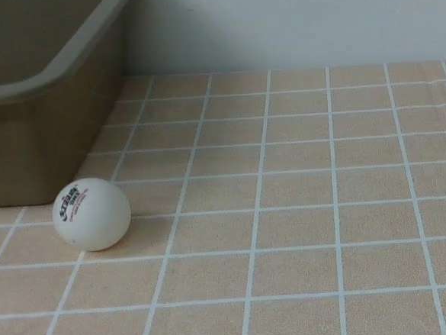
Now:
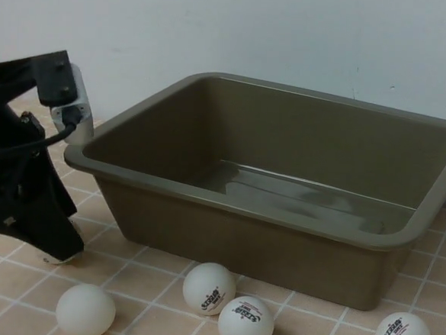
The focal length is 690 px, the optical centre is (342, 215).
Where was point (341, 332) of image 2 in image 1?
[19, 236]
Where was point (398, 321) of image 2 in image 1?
[73, 190]
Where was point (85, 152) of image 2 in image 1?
out of view
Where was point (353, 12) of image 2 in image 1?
out of view
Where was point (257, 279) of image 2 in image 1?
out of view
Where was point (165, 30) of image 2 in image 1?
out of view
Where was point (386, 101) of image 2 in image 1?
out of view
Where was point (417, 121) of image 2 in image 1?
out of view
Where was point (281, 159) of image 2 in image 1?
out of view
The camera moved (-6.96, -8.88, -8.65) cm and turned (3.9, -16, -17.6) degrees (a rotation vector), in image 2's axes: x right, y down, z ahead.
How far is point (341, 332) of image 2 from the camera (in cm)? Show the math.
Match in image 1: (19, 236)
Lens distortion: small
Without the rotation = (19, 236) rotated by (-3.9, 16, 17.6) degrees = (230, 216)
Shift in y = 216 - 332 = -116 px
Pixels from centre = 216 - 215 = 1 px
Depth = (focal length · move down - pixels from centre · move ahead) / shift = (690 · (-8.88) - 1 · (-8.65)) / (-116) = (-6127.2 - (-8.65)) / (-116) = -6118.55 / (-116) = 52.7 cm
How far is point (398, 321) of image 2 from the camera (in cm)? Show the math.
Match in image 1: (73, 190)
Lens distortion: small
Without the rotation = (73, 190) rotated by (-3.9, 16, 17.6) degrees = (287, 190)
Shift in y = 190 - 321 = -131 px
Pixels from centre = 190 - 215 = -25 px
Depth = (focal length · move down - pixels from centre · move ahead) / shift = (690 · (-8.88) - (-25) · (-8.65)) / (-131) = (-6127.2 - 216.25) / (-131) = -6343.45 / (-131) = 48.4 cm
